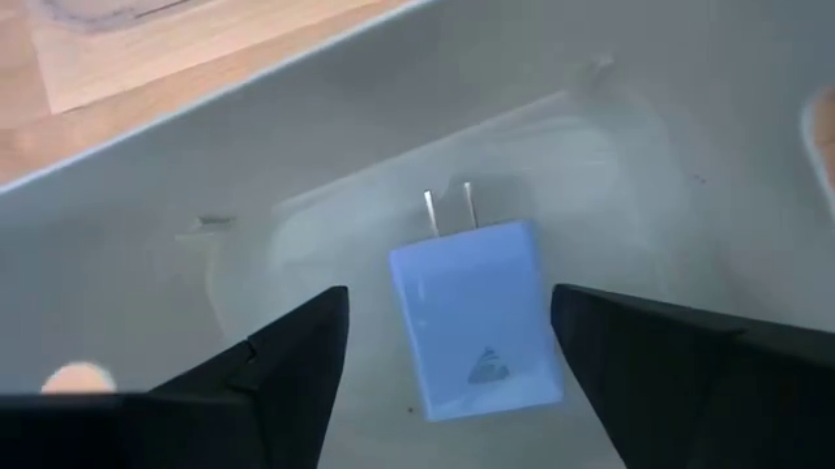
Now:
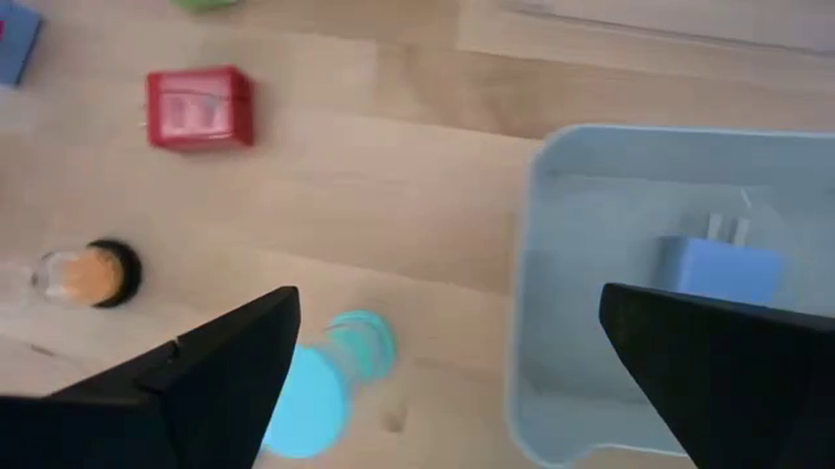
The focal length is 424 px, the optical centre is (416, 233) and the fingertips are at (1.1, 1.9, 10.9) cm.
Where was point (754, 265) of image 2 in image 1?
[491, 254]
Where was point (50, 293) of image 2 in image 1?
out of view
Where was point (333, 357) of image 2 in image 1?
out of view
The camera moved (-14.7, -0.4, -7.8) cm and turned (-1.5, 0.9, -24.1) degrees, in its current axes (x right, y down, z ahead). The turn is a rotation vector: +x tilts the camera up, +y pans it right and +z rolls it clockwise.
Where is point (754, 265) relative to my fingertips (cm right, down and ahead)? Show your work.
Same point in image 1: (491, 254)
Lens distortion: small
With the camera's turn undone = (491, 254) rotated by (1.5, -0.9, 24.1) degrees = (471, 270)
Shift in x = 471 − 754 = -283 px
Pixels from centre = 471 − 416 = 55 px
Depth = (focal length × move right − pixels from centre × move ahead) / shift = (424 × (-14.7) − 55 × (-7.8)) / (-283) = (-6232.8 − (-429)) / (-283) = -5803.8 / (-283) = 20.5 cm
Right of the camera ≈ 16.6 cm
Down from the camera ≈ 1.5 cm
From the fingertips = (right, down, depth) − fingertips = (16.6, 1.5, 20.5) − (1.1, 1.9, 10.9) = (15.5, -0.4, 9.6) cm
Would closing now pinch that exact spot? no
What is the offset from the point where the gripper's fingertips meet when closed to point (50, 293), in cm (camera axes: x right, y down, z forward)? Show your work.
Same point in image 1: out of view, so can't triangulate
Estimated depth ≈ 24.9 cm
Right of the camera ≈ -21.8 cm
Down from the camera ≈ 3.6 cm
From the fingertips = (right, down, depth) − fingertips = (-21.8, 3.6, 24.9) − (1.1, 1.9, 10.9) = (-22.9, 1.7, 14.0) cm
Would closing now pinch that exact spot? no
